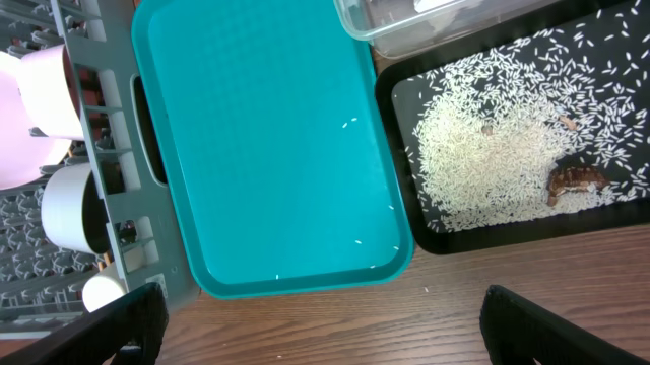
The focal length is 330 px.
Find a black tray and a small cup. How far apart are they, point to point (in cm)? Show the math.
Black tray: pixel (622, 214), depth: about 27.8 cm
Small cup: pixel (73, 211), depth: about 35.2 cm
Difference across the image: about 52.4 cm
Depth difference = 35.2 - 27.8 = 7.4 cm
Distance = sqrt(difference across the image^2 + depth difference^2) = sqrt(52.4^2 + 7.4^2) = 52.9 cm
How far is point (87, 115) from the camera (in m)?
0.373
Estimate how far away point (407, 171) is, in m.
0.344
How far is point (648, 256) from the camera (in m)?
0.285
